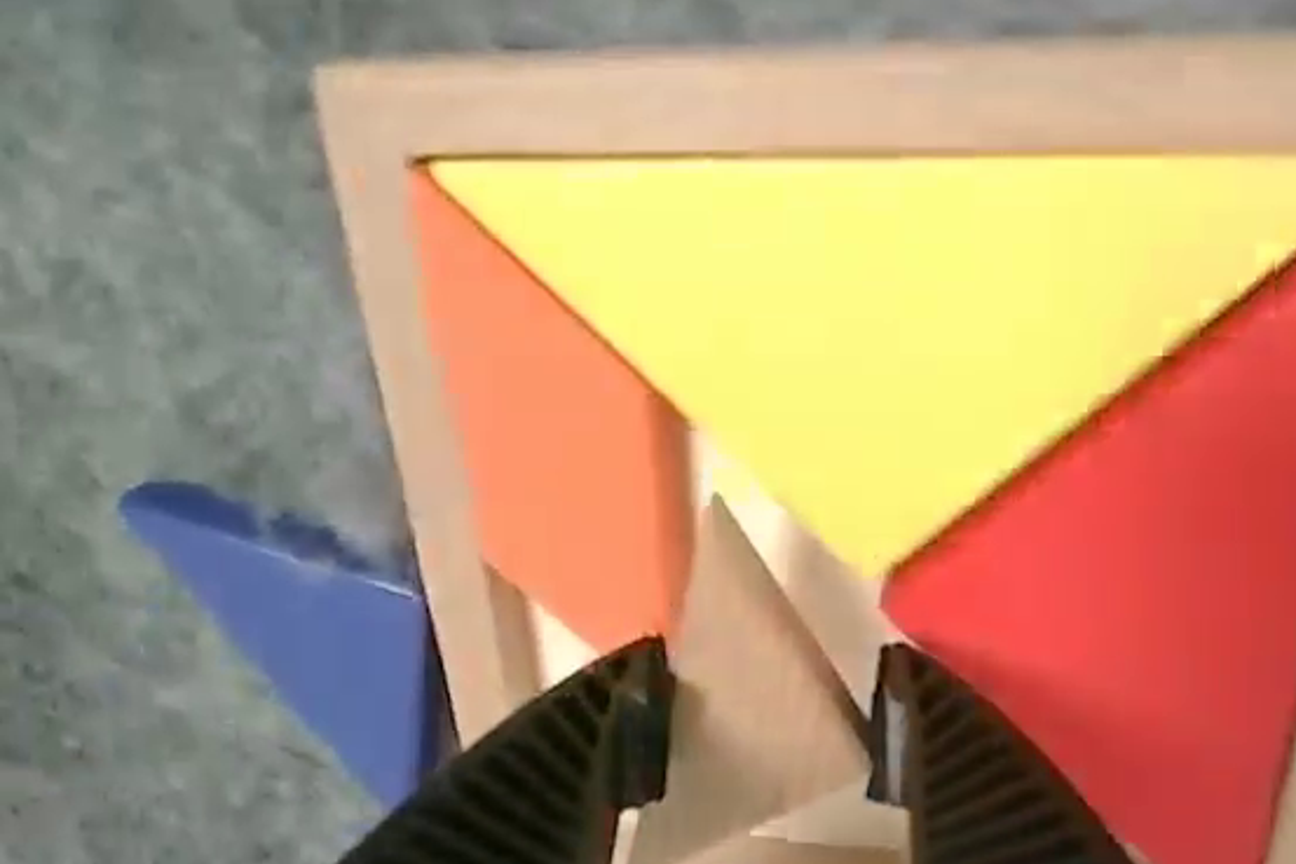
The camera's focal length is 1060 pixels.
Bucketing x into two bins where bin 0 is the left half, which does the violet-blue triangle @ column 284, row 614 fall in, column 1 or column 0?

Column 0

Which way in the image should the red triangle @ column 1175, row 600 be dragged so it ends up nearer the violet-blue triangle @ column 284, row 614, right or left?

Left

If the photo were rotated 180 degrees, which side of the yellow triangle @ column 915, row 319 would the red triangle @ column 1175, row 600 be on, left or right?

Left

